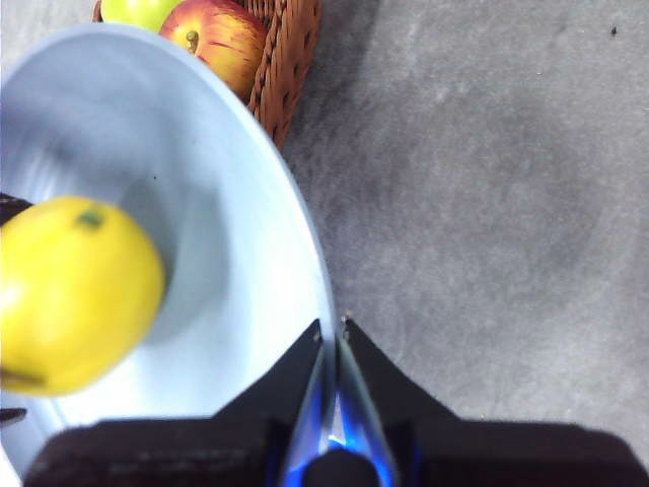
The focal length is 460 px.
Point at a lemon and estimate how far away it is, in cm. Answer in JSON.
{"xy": [82, 273], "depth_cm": 16.1}
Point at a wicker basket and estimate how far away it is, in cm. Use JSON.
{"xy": [291, 20], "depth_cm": 25.6}
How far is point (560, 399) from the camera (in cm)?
22.0
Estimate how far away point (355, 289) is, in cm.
28.1
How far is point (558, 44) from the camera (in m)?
0.239
